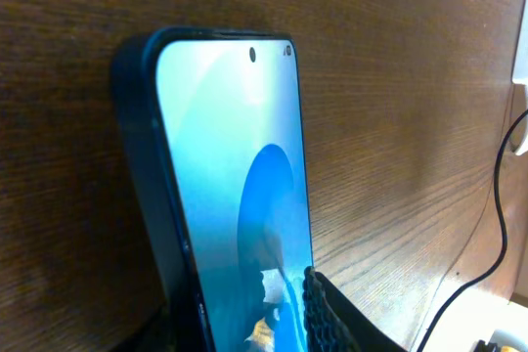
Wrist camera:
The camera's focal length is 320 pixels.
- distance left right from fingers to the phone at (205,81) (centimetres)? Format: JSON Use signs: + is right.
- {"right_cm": -1.1}
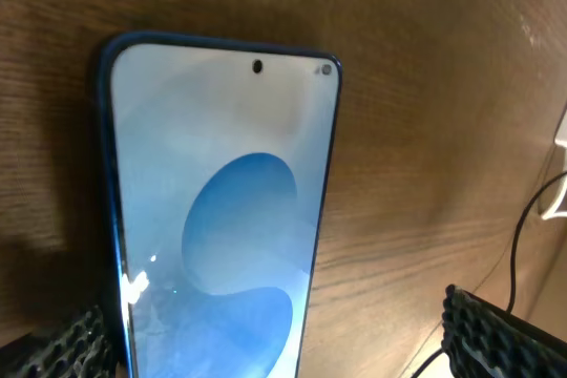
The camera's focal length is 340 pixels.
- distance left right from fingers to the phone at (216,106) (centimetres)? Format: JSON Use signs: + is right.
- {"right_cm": -1.6}
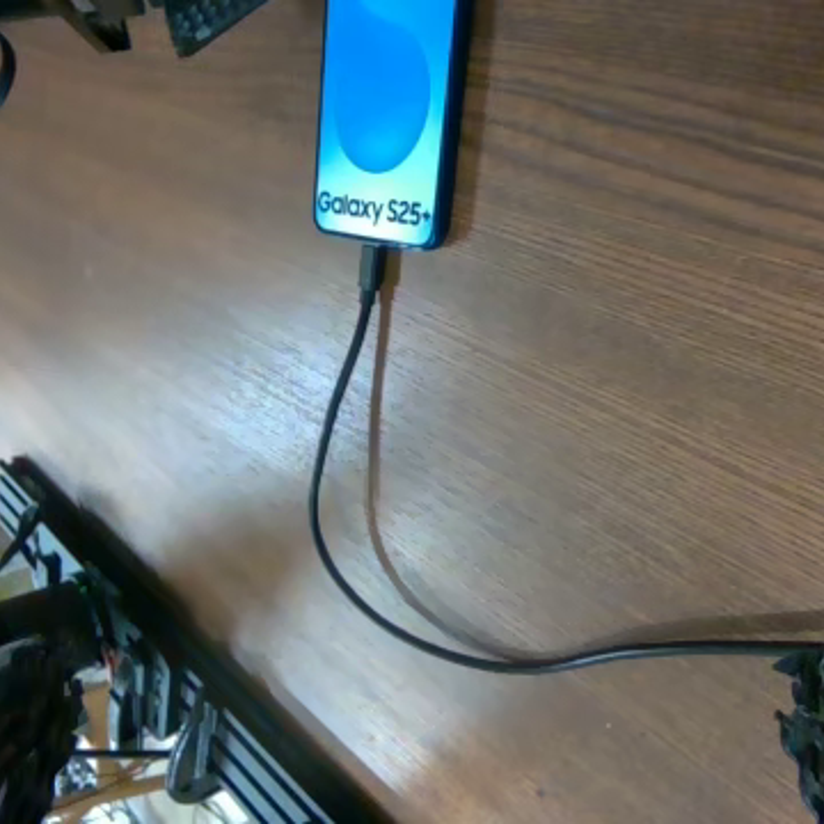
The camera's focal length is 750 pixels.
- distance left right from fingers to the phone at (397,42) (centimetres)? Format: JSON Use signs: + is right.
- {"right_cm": -1.2}
